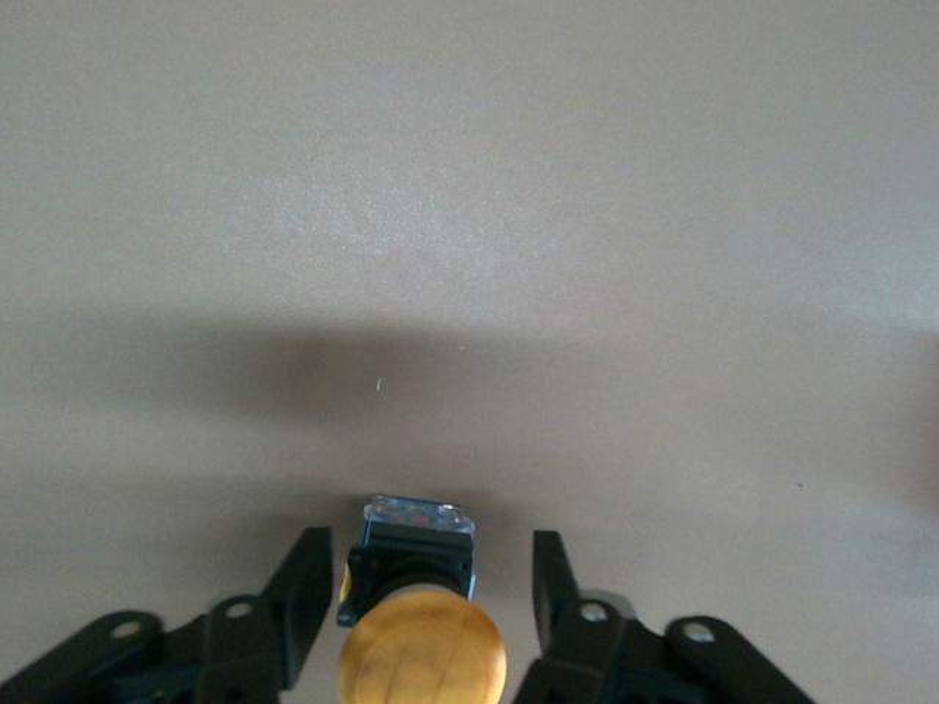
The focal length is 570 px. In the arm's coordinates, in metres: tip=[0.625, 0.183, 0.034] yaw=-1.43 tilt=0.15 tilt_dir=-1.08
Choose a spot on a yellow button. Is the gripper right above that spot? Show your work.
Yellow button: pixel (421, 646)
Spot straight below the gripper: (435, 560)
Offset right in the picture ≈ -0.007 m
Offset up in the picture ≈ -0.003 m
Picture right, in the arm's axes = (cos(yaw), sin(yaw)) = (cos(-1.43), sin(-1.43)) = (0.140, -0.990)
Picture up, in the arm's axes = (-sin(yaw), cos(yaw)) = (0.990, 0.140)
Move = offset right * picture right + offset up * picture up = -0.007 * (0.140, -0.990) + (-0.003) * (0.990, 0.140) = (-0.004, 0.007) m
Goal = tip + move = (0.625, 0.183) + (-0.004, 0.007) = (0.621, 0.190) m
Length of the move = sqrt((-0.004)^2 + 0.007^2) = 0.008 m
Lined up (within 0.02 m)? 0.008 < 0.02, so yes
